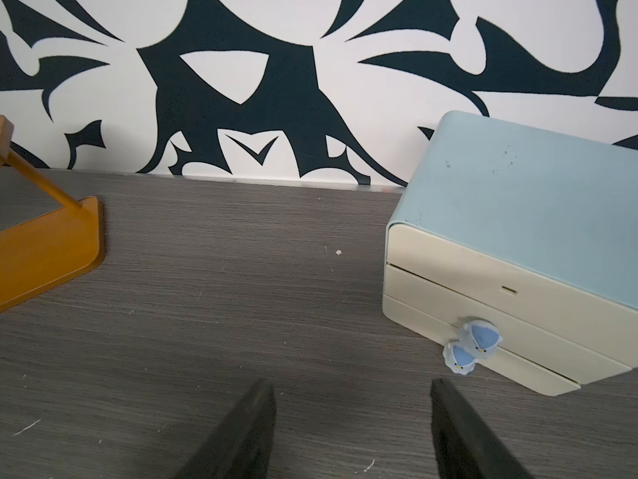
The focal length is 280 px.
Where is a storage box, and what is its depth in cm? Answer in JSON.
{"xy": [537, 240], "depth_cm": 17.4}
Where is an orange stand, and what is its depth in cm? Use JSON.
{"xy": [35, 255], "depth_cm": 37.0}
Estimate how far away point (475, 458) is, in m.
0.061
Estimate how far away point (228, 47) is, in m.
0.334
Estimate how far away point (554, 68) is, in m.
0.302
